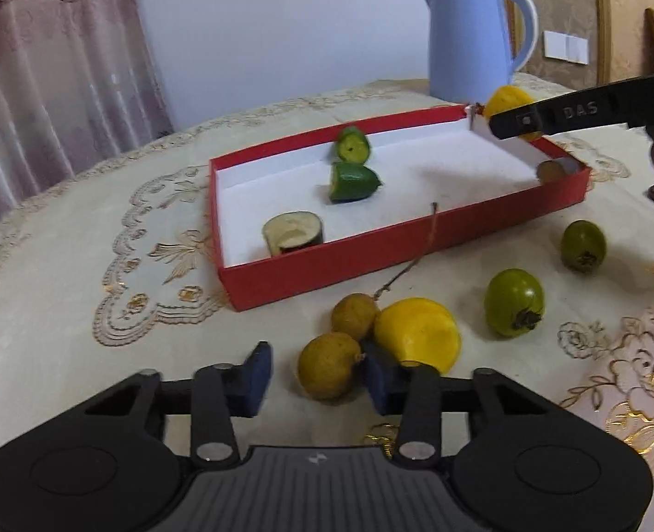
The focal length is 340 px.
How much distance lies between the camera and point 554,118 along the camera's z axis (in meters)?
0.145

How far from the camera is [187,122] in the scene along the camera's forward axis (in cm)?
119.6

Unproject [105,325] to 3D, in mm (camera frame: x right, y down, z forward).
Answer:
(-157, 43, 208)

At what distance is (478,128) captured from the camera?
1.208 ft

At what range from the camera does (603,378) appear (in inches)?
4.92

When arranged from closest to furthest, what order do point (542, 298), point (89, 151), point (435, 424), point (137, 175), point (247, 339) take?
1. point (435, 424)
2. point (542, 298)
3. point (247, 339)
4. point (137, 175)
5. point (89, 151)

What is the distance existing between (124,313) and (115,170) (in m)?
0.370

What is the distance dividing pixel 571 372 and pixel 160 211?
370 millimetres

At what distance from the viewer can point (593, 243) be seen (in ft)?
0.570

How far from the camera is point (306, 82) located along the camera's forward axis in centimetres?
113.3

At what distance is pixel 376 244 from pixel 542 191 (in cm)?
14.1

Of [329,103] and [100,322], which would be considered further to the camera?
[329,103]

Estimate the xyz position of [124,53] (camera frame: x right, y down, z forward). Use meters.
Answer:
(-0.725, -0.769, 0.912)

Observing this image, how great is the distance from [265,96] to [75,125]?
0.686 meters

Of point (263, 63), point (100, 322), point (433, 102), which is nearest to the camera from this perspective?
point (100, 322)

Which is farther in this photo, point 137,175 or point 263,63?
point 263,63

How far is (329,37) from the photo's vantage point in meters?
1.029

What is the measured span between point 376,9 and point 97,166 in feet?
3.400

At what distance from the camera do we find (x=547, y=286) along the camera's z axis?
0.609 ft

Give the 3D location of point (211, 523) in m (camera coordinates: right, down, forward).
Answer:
(-0.018, 0.040, 0.040)

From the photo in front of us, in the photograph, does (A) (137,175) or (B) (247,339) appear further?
(A) (137,175)

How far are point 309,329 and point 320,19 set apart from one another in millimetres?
1195

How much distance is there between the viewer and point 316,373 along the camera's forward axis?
0.138 m
